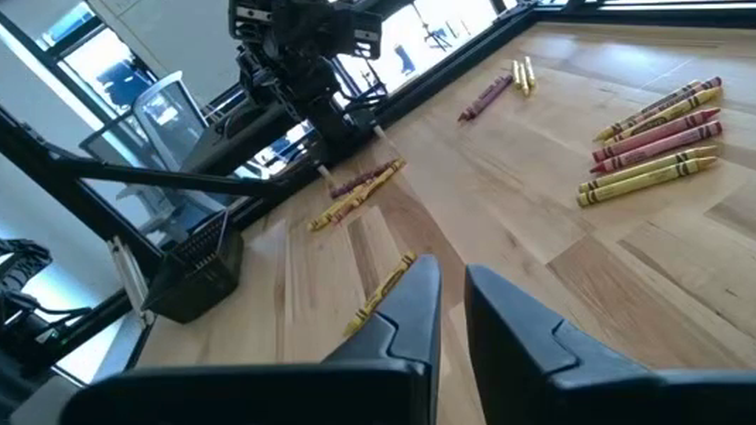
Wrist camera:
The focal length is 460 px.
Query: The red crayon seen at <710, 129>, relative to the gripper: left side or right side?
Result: Right
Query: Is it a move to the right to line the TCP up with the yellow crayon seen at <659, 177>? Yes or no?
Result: Yes
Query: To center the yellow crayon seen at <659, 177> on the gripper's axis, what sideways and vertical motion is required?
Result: Right: 0.153 m, then down: 0.039 m
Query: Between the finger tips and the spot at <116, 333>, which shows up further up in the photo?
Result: The finger tips
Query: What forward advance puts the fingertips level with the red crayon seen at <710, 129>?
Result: Roughly 0.220 m
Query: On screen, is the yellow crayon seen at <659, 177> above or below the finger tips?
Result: Above
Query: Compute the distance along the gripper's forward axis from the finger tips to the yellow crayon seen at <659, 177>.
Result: Roughly 0.202 m
